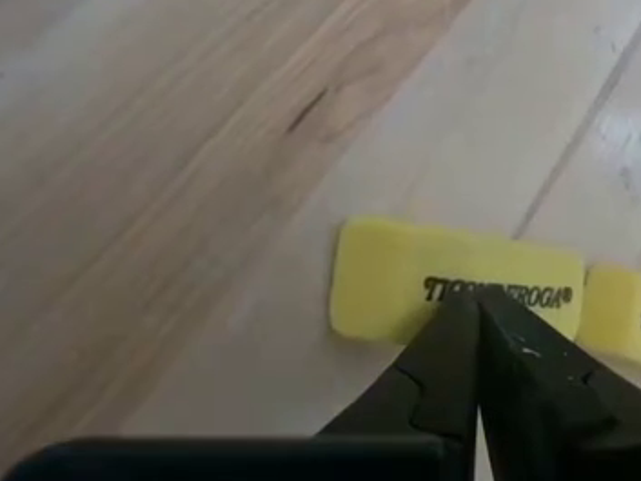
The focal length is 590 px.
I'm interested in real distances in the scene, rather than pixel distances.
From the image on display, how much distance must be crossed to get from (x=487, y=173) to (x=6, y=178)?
8.6 centimetres

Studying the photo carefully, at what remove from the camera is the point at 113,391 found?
0.299 ft

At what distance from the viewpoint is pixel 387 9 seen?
0.109 m

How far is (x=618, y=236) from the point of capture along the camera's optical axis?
0.487 feet

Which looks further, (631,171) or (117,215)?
(631,171)

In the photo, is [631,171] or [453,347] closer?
[453,347]

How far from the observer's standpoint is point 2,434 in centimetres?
8.5

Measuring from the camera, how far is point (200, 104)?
9.4 cm

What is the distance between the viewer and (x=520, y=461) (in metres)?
0.073

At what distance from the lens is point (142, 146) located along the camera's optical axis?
91mm

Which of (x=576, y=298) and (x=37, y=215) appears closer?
(x=37, y=215)

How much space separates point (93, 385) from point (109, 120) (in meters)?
0.037

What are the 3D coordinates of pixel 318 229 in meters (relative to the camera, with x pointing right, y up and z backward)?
(0.000, 0.002, -0.105)

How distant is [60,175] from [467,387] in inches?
2.39

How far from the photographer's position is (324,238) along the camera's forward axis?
106 millimetres

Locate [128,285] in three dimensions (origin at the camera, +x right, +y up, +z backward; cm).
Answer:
(-2.7, -0.6, -9.1)

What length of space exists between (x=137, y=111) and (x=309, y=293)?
0.040 metres

